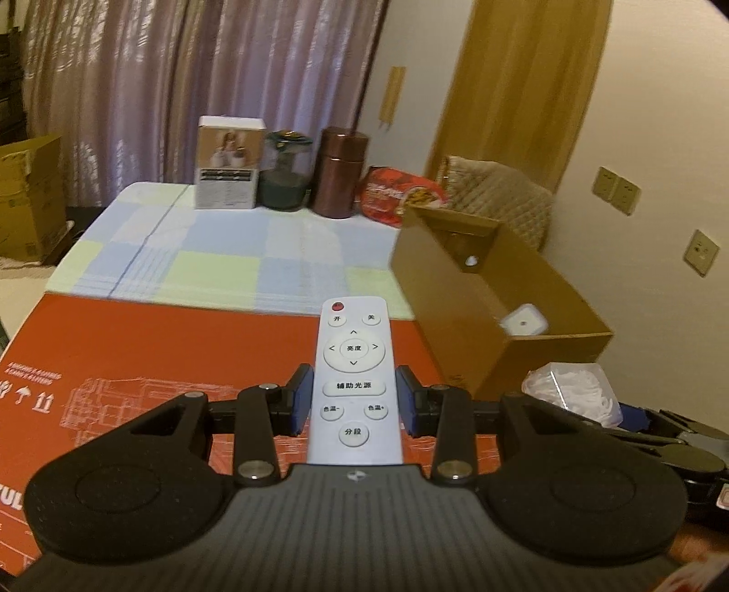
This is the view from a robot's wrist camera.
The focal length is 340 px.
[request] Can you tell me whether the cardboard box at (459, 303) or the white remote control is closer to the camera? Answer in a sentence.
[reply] In the depth comparison of the cardboard box at (459, 303) and the white remote control, the closer one is the white remote control.
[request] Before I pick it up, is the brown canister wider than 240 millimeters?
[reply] No.
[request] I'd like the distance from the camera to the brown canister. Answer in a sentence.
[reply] The image puts the brown canister at a depth of 694 millimeters.
